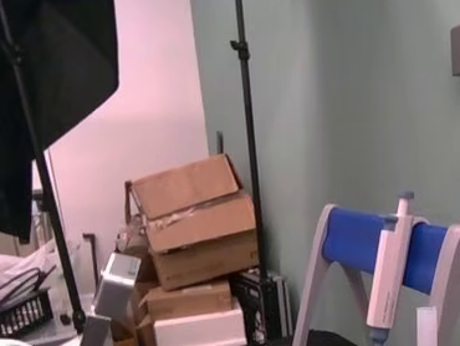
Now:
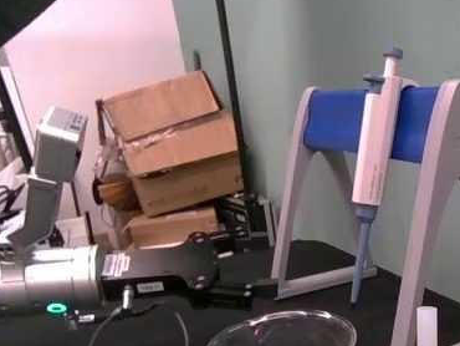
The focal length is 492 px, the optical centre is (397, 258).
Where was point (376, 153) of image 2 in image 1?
[389, 283]
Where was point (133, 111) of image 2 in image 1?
[159, 191]
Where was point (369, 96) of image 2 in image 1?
[384, 233]
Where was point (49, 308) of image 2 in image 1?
out of view
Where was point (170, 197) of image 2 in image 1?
[188, 272]
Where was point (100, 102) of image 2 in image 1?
[128, 183]
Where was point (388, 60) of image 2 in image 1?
[401, 200]
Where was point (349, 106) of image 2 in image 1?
[366, 231]
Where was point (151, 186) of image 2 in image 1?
[170, 261]
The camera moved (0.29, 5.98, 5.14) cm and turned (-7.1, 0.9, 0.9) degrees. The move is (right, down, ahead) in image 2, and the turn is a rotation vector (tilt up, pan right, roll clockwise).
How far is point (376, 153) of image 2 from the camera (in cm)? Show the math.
In image 1: (389, 283)
Lens distortion: small
Without the rotation = (389, 283) rotated by (7.1, -0.9, -0.9) degrees = (381, 222)
Parallax in y = 222 - 153 = 69 px
Pixels from centre = 222 - 258 = -36 px
Depth = (focal length * move down - pixels from centre * move ahead) / parallax = (492 * 5.98 - (-36) * 5.14) / 69 = (2942.16 - (-185.04)) / 69 = 3127.2 / 69 = 45.3 cm
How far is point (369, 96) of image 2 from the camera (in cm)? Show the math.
In image 1: (384, 233)
Lens distortion: small
Without the rotation = (384, 233) rotated by (7.1, -0.9, -0.9) degrees = (375, 171)
Parallax in y = 171 - 96 = 75 px
Pixels from centre = 171 - 258 = -87 px
Depth = (focal length * move down - pixels from centre * move ahead) / parallax = (492 * 5.98 - (-87) * 5.14) / 75 = (2942.16 - (-447.18)) / 75 = 3389.34 / 75 = 45.2 cm
